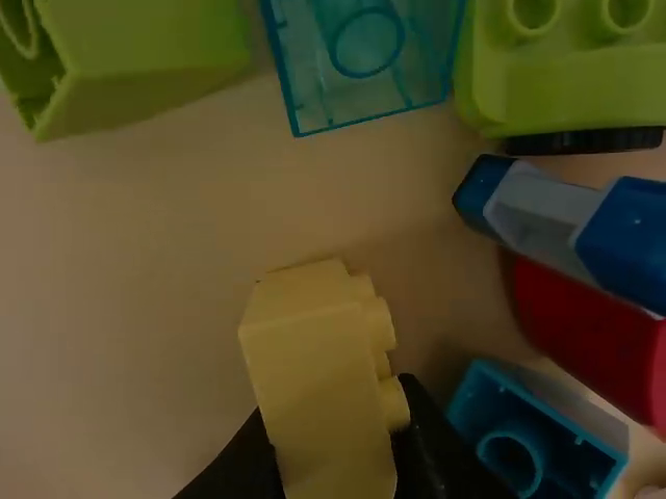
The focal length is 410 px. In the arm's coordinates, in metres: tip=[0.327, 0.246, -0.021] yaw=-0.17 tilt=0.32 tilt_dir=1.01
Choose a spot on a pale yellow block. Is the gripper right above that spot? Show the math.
Pale yellow block: pixel (317, 364)
Where the gripper would land: (344, 400)
Gap right in the image ≈ -0.008 m
Gap up in the image ≈ 0.022 m
Image right, in the arm's axes = (cos(yaw), sin(yaw)) = (cos(-0.17), sin(-0.17)) = (0.986, -0.169)
Image up, in the arm's axes = (-sin(yaw), cos(yaw)) = (0.169, 0.986)
Move = gap right × image right + gap up × image up = -0.008 × (0.986, -0.169) + 0.022 × (0.169, 0.986) = (-0.004, 0.023) m
Target = tip + move = (0.327, 0.246) + (-0.004, 0.023) = (0.323, 0.269) m
Distance to move = √((-0.004)² + 0.023²) = 0.023 m
Lined up (within 0.02 m)? 0.023 ≥ 0.02, so no
